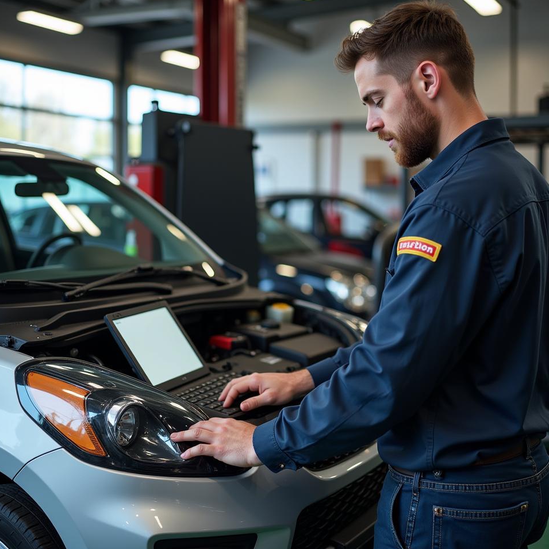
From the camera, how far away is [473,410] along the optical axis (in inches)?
48.5

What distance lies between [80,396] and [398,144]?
2.96 feet

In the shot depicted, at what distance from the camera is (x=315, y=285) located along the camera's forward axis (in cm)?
527

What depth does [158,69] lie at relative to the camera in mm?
14667

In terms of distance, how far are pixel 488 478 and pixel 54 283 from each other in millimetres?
1410

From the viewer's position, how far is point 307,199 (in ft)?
24.0

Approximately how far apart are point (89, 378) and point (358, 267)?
167 inches

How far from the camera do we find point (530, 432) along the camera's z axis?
1.26m

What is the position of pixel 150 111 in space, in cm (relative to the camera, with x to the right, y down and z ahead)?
(-77, -101, 403)

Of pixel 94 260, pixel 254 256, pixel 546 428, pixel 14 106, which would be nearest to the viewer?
pixel 546 428

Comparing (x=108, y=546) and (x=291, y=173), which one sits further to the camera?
(x=291, y=173)

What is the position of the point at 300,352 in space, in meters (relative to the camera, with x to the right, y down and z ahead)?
(0.09, 0.26, 2.15)

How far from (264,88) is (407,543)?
596 inches

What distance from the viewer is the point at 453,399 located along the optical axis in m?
1.24

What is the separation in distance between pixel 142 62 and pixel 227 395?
13787mm

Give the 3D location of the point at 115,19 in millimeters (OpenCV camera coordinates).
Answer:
(-2497, -3994, 10198)

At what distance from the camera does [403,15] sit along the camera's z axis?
1.32m

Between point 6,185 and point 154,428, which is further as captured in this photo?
point 6,185

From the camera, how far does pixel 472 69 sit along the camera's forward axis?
134cm

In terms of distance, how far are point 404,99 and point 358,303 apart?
12.9 feet

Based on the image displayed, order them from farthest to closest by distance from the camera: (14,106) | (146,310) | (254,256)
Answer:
(14,106), (254,256), (146,310)

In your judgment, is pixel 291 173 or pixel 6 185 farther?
pixel 291 173

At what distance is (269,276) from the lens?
5.44m
